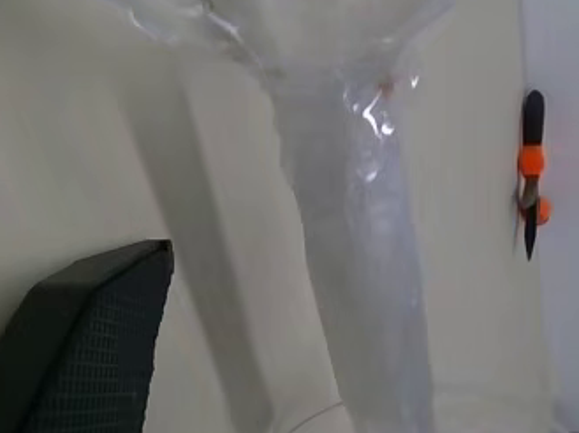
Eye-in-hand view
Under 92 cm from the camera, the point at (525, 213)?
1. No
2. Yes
2. Yes
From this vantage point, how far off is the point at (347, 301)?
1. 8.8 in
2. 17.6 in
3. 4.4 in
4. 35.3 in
3. 4.4 in
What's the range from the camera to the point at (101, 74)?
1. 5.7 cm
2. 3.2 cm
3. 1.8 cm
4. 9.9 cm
4. 9.9 cm
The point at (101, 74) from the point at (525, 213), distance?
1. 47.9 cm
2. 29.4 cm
1. 47.9 cm
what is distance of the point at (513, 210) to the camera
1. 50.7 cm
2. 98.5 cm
1. 50.7 cm
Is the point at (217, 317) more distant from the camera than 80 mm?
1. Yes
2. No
1. Yes
